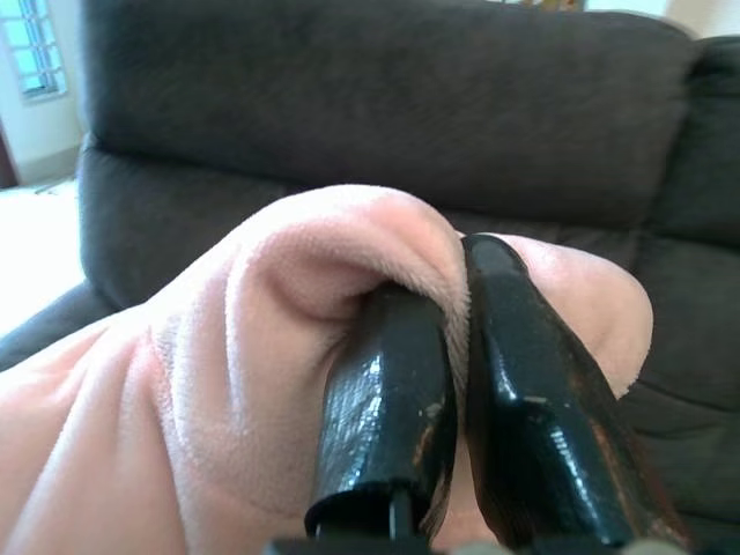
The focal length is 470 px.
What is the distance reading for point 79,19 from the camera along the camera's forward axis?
495 mm

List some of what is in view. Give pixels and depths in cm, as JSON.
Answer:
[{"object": "pink plush", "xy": [232, 380], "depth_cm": 7.5}]

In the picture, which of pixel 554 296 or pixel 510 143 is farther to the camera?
pixel 510 143

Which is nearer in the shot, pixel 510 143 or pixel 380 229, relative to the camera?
pixel 380 229

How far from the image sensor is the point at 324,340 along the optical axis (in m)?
0.07

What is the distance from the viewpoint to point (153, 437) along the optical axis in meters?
0.09

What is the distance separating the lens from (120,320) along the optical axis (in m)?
0.11

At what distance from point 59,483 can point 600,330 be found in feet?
0.36

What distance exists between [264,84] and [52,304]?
0.40 m

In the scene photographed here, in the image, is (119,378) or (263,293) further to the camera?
(119,378)

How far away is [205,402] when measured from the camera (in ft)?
0.25

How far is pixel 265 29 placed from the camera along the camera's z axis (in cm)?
45.6

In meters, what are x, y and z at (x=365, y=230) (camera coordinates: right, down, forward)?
(0.000, -0.006, 0.069)

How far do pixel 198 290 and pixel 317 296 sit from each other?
0.081 feet

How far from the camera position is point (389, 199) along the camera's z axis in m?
0.07

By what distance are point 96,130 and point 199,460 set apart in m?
0.57

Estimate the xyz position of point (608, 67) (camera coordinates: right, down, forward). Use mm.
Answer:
(237, -199, 454)

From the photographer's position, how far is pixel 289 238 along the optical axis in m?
0.07
